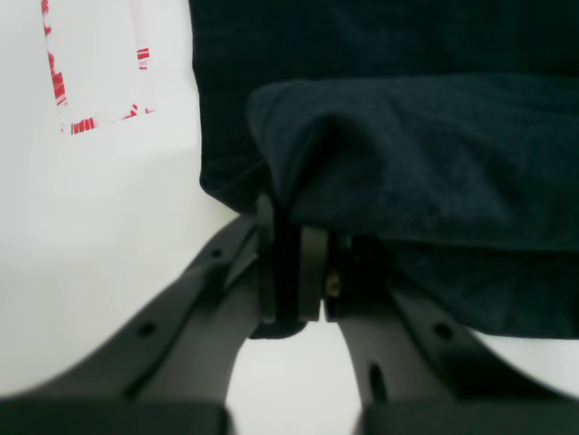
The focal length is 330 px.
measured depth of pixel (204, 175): 0.200 metres
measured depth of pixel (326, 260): 0.094 metres
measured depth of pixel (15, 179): 0.260 metres
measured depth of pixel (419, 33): 0.165 metres
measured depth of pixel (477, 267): 0.156 metres
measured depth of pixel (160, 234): 0.217 metres
